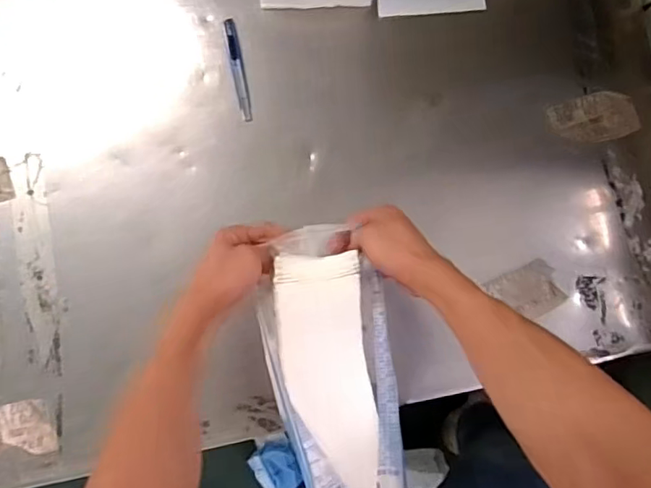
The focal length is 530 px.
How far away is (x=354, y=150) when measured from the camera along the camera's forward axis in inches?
29.42

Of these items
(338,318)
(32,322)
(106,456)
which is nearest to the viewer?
(106,456)

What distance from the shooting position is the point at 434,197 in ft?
2.49

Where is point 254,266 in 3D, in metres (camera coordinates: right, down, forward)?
(-0.072, 0.022, 0.553)

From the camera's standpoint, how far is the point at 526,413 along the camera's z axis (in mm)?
416

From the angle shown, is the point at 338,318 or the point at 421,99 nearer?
the point at 338,318

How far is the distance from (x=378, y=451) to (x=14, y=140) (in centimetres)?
61.1

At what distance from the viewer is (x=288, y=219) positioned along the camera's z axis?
0.73 m

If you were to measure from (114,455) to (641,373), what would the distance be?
1.38 m

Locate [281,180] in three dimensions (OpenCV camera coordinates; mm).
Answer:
(-61, -89, 737)

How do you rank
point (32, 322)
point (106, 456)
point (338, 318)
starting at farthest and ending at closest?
point (32, 322), point (338, 318), point (106, 456)

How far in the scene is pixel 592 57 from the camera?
75.9cm

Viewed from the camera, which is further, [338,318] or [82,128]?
[82,128]

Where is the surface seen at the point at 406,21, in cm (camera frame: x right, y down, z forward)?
(11.7, -32.0, 74.6)

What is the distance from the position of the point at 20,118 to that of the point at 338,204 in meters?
0.44

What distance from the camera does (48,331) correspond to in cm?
71.9

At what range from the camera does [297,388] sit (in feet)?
1.84

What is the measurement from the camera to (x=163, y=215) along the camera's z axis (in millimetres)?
734

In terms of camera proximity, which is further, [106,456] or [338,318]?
[338,318]

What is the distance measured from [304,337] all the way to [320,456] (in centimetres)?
12.3

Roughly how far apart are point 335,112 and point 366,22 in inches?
5.33

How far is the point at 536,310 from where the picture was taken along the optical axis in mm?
742

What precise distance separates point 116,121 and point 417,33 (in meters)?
0.44
